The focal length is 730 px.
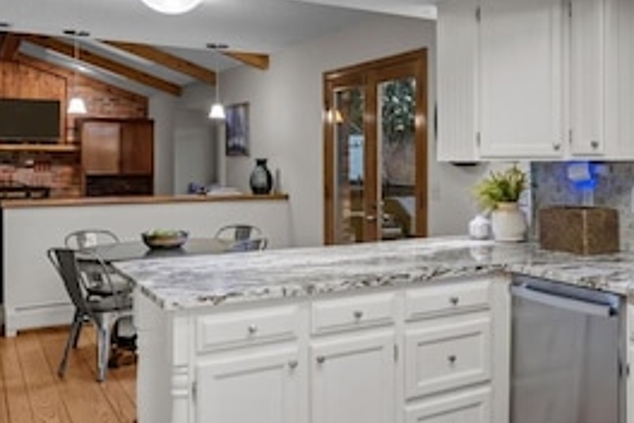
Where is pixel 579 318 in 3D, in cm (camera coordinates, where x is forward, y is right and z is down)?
(257, 97, 40)

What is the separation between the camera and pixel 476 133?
346 cm

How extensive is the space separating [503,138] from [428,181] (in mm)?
1434

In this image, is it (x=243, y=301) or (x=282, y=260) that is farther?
(x=282, y=260)

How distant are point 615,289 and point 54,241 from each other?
16.6ft

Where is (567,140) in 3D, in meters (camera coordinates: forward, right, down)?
(3.08, 1.11, -0.31)

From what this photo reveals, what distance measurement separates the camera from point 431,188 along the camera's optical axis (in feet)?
15.5

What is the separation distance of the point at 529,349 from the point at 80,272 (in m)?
3.18

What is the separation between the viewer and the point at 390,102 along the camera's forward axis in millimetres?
5256

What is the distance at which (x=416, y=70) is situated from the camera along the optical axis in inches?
191

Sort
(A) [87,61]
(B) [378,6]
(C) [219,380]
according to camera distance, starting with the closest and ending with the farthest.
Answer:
(C) [219,380]
(B) [378,6]
(A) [87,61]

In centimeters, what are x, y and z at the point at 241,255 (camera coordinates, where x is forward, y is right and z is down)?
(336, -30, 19)

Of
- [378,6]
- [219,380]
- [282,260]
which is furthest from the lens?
[378,6]

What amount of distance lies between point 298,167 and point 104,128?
6.06 metres

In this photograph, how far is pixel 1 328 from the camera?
6.44m

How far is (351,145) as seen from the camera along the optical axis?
589cm

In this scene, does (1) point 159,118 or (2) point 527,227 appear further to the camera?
(1) point 159,118

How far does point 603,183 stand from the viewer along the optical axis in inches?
131

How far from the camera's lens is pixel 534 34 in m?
3.19

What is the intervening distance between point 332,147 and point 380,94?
984 mm

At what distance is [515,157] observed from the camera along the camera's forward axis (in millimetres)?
3310

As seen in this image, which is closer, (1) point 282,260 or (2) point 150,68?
(1) point 282,260

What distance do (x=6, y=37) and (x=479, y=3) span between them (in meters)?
8.96
